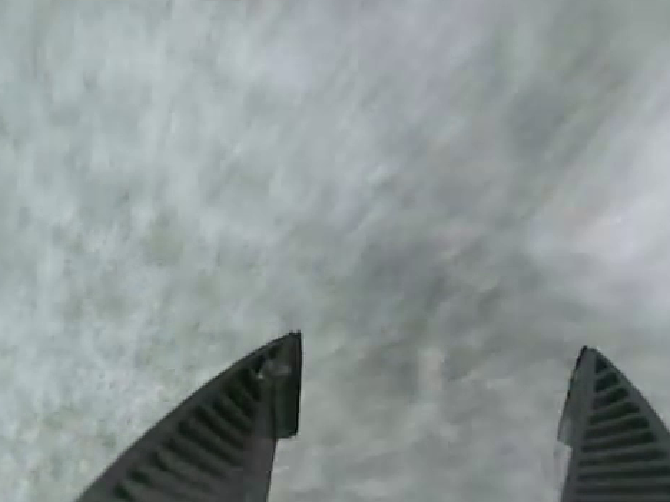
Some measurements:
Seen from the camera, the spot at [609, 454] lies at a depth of 96 mm.
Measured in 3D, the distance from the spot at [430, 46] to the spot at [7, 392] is 135 mm.
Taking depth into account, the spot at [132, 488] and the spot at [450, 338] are 102 mm apart.
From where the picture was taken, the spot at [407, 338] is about 171 mm away.
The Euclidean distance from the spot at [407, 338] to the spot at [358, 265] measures 24 mm.
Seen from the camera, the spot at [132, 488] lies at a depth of 89 mm.
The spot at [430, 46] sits 167 mm from the camera.
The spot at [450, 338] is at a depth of 173 mm.
